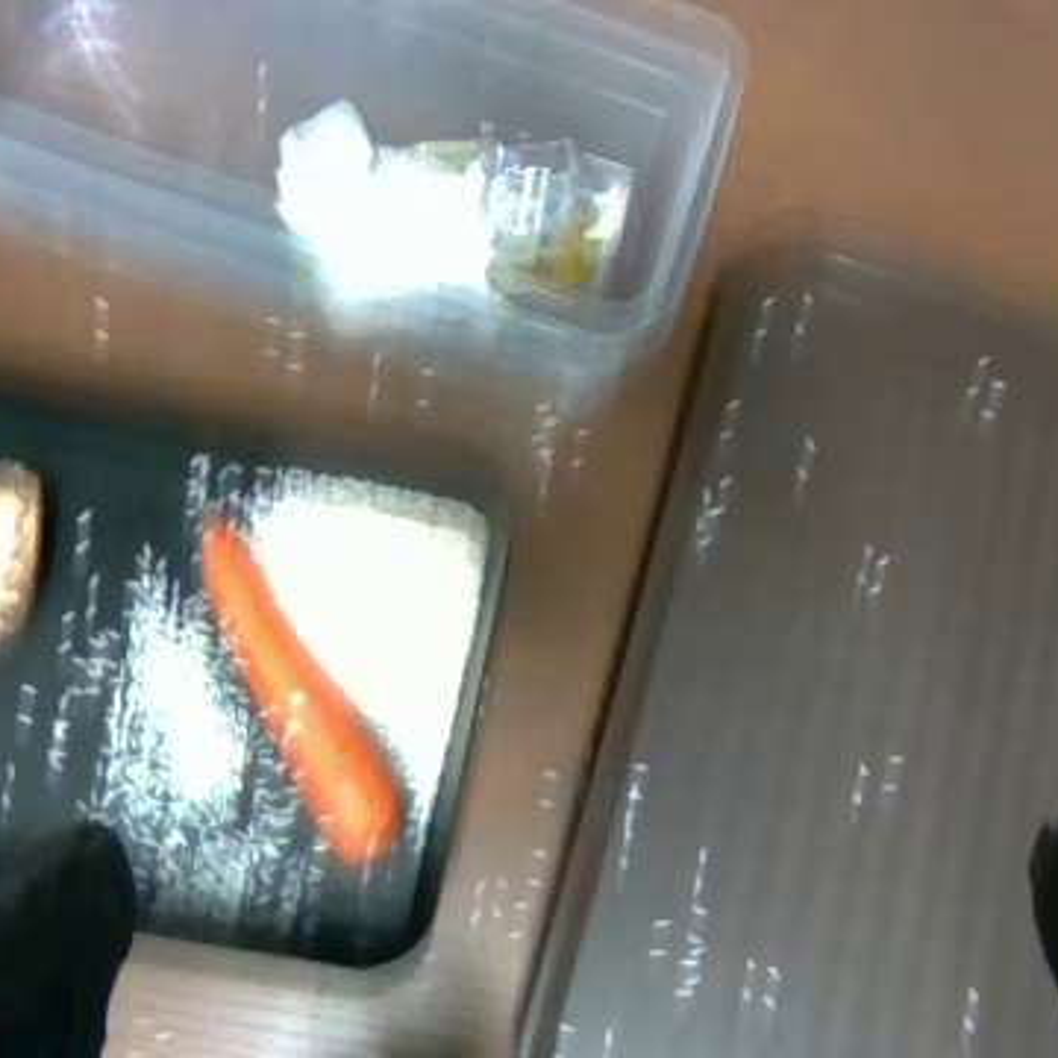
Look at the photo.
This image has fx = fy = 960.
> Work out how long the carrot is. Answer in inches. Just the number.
5.9
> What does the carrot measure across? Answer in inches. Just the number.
1.1
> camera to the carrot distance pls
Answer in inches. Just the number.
14.1
